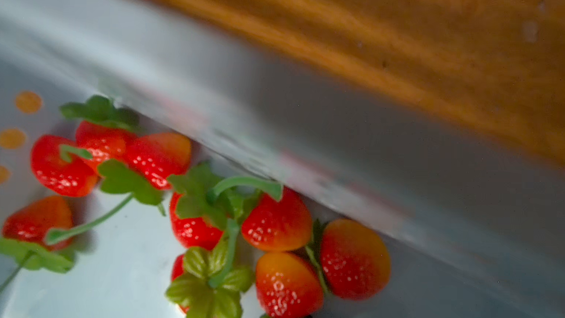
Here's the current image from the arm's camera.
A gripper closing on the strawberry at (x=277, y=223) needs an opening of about 2.2 cm.
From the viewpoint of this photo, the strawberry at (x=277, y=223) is 8.7 cm away.
